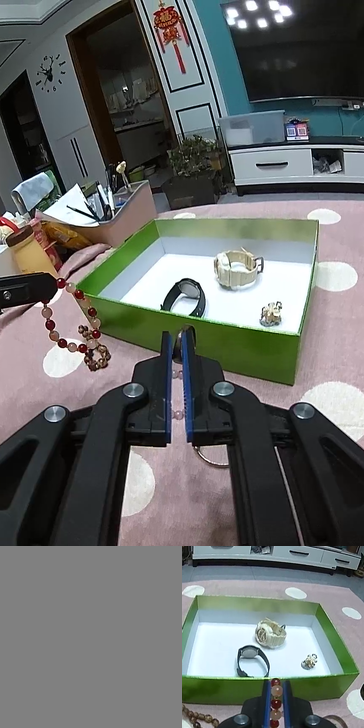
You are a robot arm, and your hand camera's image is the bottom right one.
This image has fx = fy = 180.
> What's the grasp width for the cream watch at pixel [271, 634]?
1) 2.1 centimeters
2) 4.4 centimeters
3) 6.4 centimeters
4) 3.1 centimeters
3
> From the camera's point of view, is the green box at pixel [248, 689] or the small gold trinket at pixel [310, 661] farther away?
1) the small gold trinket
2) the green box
1
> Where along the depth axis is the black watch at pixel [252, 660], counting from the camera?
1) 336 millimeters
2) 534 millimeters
1
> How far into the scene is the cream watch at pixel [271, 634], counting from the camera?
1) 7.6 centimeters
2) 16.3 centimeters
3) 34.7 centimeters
3
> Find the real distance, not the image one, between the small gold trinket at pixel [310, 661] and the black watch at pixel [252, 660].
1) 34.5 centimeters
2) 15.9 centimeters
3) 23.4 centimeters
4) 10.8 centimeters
4
